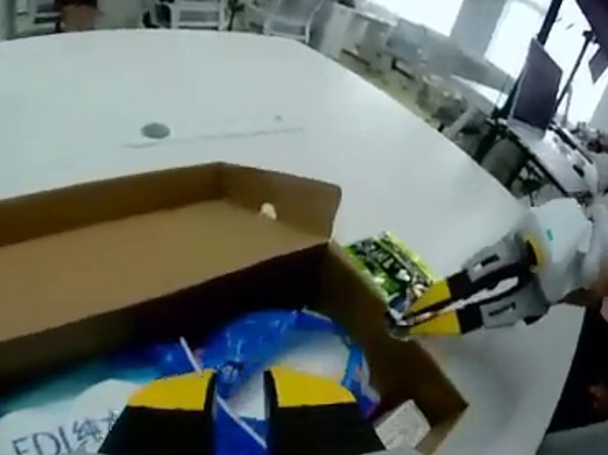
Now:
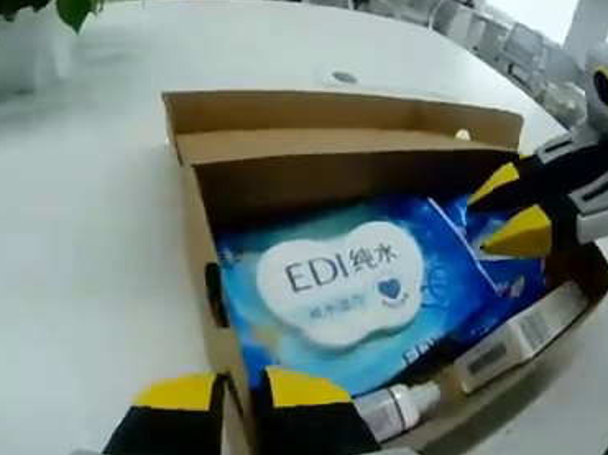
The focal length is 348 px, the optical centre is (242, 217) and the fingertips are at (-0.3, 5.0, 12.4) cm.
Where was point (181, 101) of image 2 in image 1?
out of view
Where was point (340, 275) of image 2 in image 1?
[64, 450]
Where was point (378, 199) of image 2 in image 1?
[124, 348]
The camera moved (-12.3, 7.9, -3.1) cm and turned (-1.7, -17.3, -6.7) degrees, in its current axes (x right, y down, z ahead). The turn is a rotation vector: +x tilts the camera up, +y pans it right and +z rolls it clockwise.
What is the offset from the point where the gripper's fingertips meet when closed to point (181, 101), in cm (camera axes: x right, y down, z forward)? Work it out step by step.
Same point in image 1: out of view, so can't triangulate
Depth by eye ≈ 30.4 cm
Right of the camera ≈ -5.6 cm
Down from the camera ≈ -10.7 cm
From the fingertips = (right, down, depth) − fingertips = (-5.6, -10.7, 30.4) − (-0.3, 5.0, 12.4) = (-5.3, -15.7, 18.0) cm
If I closed now, would that point be between the fingertips? no
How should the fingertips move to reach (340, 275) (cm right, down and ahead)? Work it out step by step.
Same point in image 1: (64, 450)
Lens distortion: too large to triangulate
Depth by eye ≈ 19.7 cm
Right of the camera ≈ 5.8 cm
Down from the camera ≈ 3.4 cm
From the fingertips = (right, down, depth) − fingertips = (5.8, 3.4, 19.7) − (-0.3, 5.0, 12.4) = (6.1, -1.6, 7.3) cm
If I closed now, would that point be between the fingertips? no
